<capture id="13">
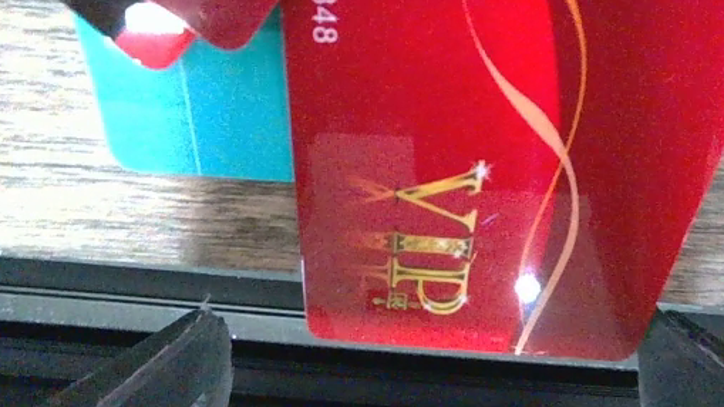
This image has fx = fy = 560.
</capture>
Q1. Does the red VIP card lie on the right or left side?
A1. Right.

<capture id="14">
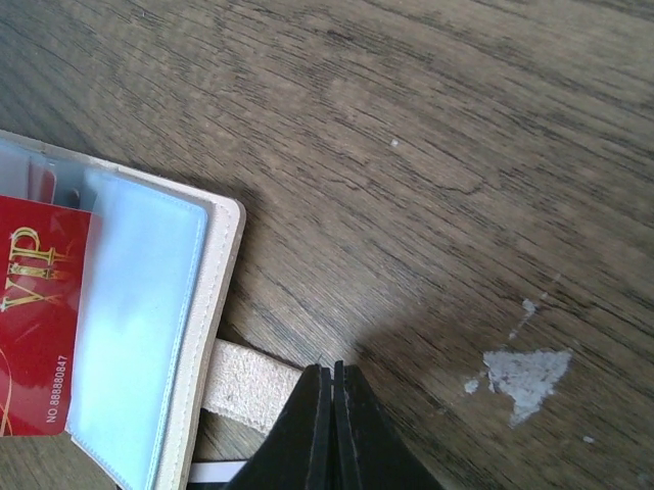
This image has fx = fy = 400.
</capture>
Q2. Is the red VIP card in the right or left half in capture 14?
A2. Left.

